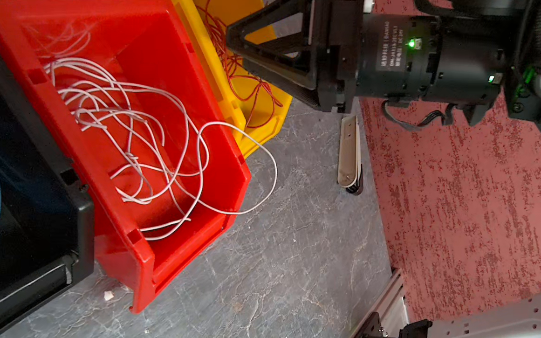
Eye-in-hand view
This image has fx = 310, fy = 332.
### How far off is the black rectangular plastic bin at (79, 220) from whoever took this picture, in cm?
Roughly 18.0 cm from the viewpoint.

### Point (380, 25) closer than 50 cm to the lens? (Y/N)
Y

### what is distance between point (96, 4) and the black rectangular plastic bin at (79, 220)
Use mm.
About 120 mm apart.

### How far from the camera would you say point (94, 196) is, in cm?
Its depth is about 18.7 cm.

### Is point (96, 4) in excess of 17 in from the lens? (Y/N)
N

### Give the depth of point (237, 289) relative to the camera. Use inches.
Point (237, 289) sits about 13.6 in away.

